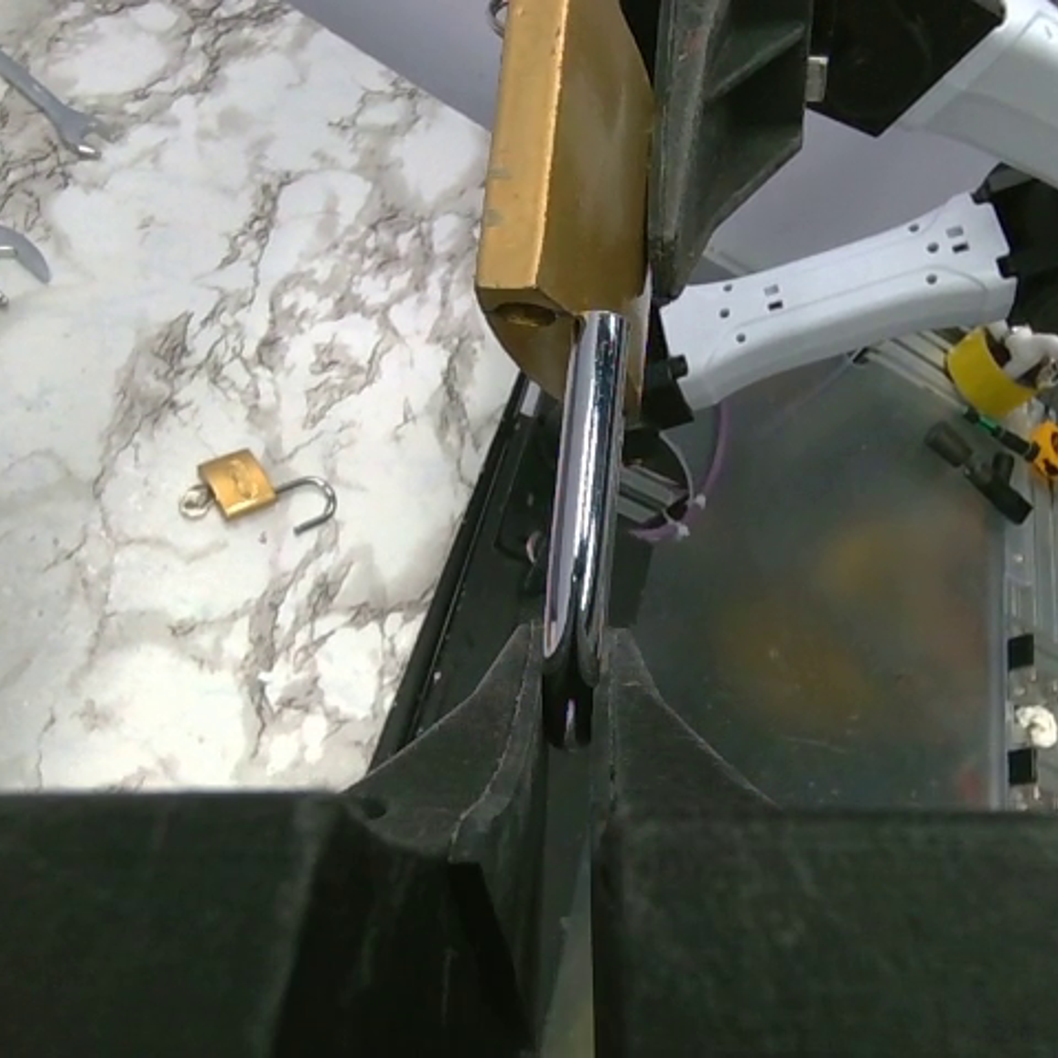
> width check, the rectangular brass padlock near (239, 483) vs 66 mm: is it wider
No.
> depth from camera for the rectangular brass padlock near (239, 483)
It's about 503 mm away.
